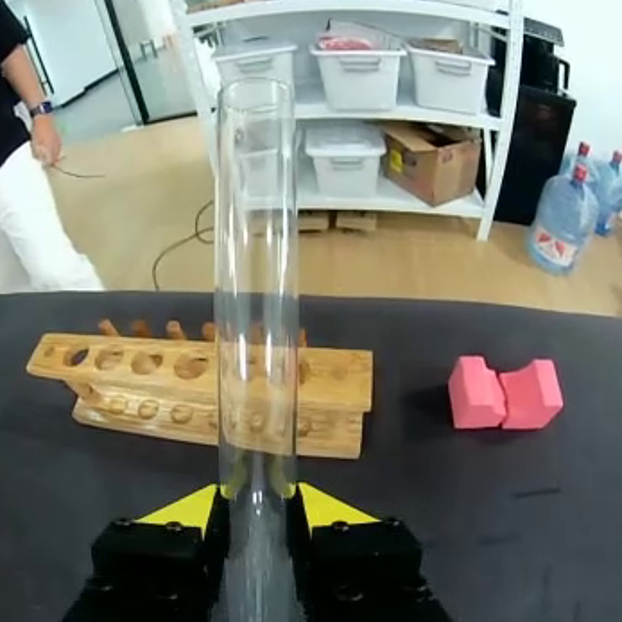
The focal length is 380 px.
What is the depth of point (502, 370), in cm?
28.2
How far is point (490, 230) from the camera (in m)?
1.483
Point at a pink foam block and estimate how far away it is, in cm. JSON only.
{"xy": [533, 391], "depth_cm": 23.1}
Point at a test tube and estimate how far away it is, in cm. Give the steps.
Location: (259, 305)
Opposite edges: (219, 384), (296, 384)
Span in the image = 296 - 219 = 77 px
Real span ≈ 2.0 cm
Depth = focal length × real span / span in the image = 380 × 2.0 / 77 = 9.9 cm
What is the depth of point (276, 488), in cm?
9.6
